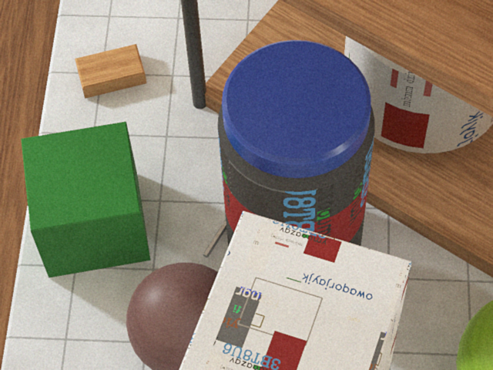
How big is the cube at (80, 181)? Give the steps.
Real size ≈ 7.4 cm
Opposite edges: (72, 130), (94, 269)
Size in pixels = √((94 − 72)² + (269 − 130)²) = 141 px
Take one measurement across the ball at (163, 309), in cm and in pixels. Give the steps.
Real size ≈ 5.1 cm
Opposite edges: (143, 362), (183, 262)
Size in pixels = √((183 − 143)² + (362 − 262)²) = 108 px
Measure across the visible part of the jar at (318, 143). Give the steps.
Real size ≈ 6.7 cm
Opposite edges: (219, 143), (373, 143)
Size in pixels = 373 − 219 = 154 px
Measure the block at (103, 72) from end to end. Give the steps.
Real size ≈ 3.6 cm
Opposite edges: (79, 78), (142, 63)
Size in pixels = √((142 − 79)² + (78 − 63)²) = 65 px
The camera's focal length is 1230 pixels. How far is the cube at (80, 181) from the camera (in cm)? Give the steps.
Depth = focal length × real size ÷ size in pixels = 1230 × 7.4 ÷ 141 = 64.6 cm
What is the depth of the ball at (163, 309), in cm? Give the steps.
Depth = focal length × real size ÷ size in pixels = 1230 × 5.1 ÷ 108 = 58.1 cm
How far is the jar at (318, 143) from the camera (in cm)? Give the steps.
Depth = focal length × real size ÷ size in pixels = 1230 × 6.7 ÷ 154 = 53.5 cm
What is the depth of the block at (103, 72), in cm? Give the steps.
Depth = focal length × real size ÷ size in pixels = 1230 × 3.6 ÷ 65 = 68.1 cm
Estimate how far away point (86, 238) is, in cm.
60.9
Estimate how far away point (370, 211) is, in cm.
65.4
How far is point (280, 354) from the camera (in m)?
0.43
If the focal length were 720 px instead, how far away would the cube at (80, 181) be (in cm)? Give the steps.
Depth = focal length × real size ÷ size in pixels = 720 × 7.4 ÷ 141 = 37.8 cm
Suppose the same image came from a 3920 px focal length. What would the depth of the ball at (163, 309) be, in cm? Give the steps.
Depth = focal length × real size ÷ size in pixels = 3920 × 5.1 ÷ 108 = 185.1 cm
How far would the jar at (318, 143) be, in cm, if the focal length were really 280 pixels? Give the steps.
Depth = focal length × real size ÷ size in pixels = 280 × 6.7 ÷ 154 = 12.2 cm
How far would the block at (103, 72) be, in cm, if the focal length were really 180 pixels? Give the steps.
Depth = focal length × real size ÷ size in pixels = 180 × 3.6 ÷ 65 = 10.0 cm
